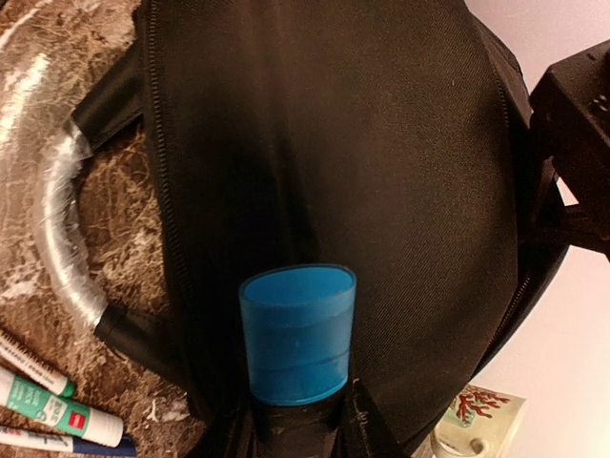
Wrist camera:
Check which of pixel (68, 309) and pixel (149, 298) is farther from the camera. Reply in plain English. Measured from the camera, the farther of pixel (68, 309) and pixel (149, 298) is pixel (149, 298).
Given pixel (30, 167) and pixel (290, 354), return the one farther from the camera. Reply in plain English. Of pixel (30, 167) and pixel (290, 354), the one sitting further away is pixel (30, 167).
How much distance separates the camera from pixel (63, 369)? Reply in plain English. The camera is separated from pixel (63, 369) by 13.9 cm.
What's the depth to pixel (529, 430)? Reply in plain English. The camera is separated from pixel (529, 430) by 38.5 cm.
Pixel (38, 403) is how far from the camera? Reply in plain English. The distance between the lens and pixel (38, 403) is 11.6 cm.
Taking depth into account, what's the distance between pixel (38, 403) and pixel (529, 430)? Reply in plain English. From pixel (38, 403) to pixel (529, 430) it is 64.8 cm.
